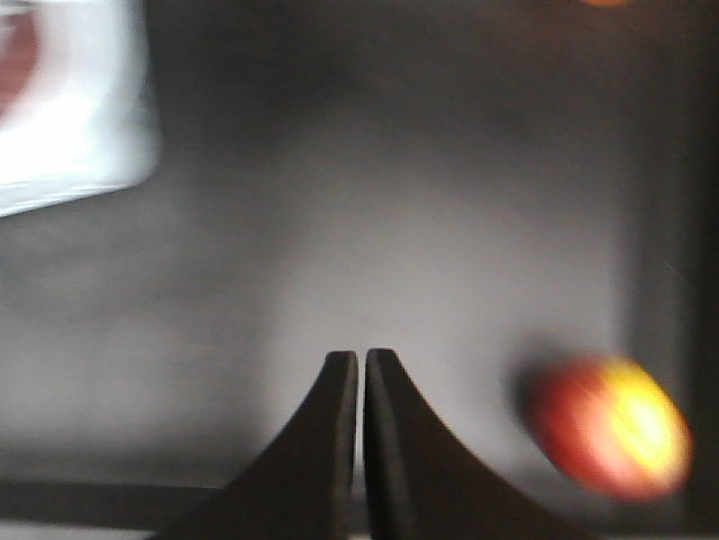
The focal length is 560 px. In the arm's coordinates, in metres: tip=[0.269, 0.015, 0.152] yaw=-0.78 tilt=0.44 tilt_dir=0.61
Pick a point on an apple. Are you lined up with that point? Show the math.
Apple: pixel (602, 419)
Going straight down, the gripper lands at: (318, 318)
Error right in the image ≈ 0.150 m
Error up in the image ≈ -0.046 m
Image right, in the arm's axes = (cos(yaw), sin(yaw)) = (cos(-0.78), sin(-0.78)) = (0.711, -0.703)
Image up, in the arm's axes = (-sin(yaw), cos(yaw)) = (0.703, 0.711)
Move = error right × image right + error up × image up = 0.150 × (0.711, -0.703) + (-0.046) × (0.703, 0.711) = (0.074, -0.138) m
Goal = tip + move = (0.269, 0.015) + (0.074, -0.138) = (0.343, -0.123) m
Distance to move = √(0.074² + (-0.138)²) = 0.157 m
Lined up (within 0.02 m)? 0.157 ≥ 0.02, so no
